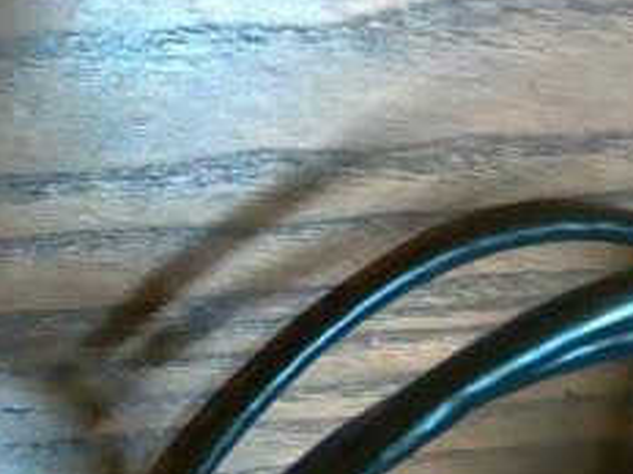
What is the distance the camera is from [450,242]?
121mm

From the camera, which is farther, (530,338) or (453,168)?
(453,168)

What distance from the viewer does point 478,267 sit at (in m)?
0.125

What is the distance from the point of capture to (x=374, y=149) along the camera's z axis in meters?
0.114

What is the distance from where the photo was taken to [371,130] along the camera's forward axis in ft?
0.370

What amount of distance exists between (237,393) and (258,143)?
0.033 m

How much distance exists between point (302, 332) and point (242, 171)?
2.3 centimetres

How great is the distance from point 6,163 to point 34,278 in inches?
0.56

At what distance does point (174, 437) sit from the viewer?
0.378ft

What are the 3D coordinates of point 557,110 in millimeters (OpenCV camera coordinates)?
(31, -16, 122)

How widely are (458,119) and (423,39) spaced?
0.038 ft

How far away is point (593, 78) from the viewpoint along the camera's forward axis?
0.122m

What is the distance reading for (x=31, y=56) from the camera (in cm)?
9.5

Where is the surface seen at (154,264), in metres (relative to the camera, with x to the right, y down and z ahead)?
(-0.020, 0.003, 0.107)

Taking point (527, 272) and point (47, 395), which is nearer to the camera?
point (47, 395)

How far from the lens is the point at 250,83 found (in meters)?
0.105

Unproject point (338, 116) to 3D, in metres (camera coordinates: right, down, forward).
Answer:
(0.002, -0.015, 0.111)

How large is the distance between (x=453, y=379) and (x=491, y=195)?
0.038 meters

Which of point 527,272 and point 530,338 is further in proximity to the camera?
point 527,272

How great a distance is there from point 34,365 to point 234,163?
0.035m

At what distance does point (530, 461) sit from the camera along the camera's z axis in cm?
13.8
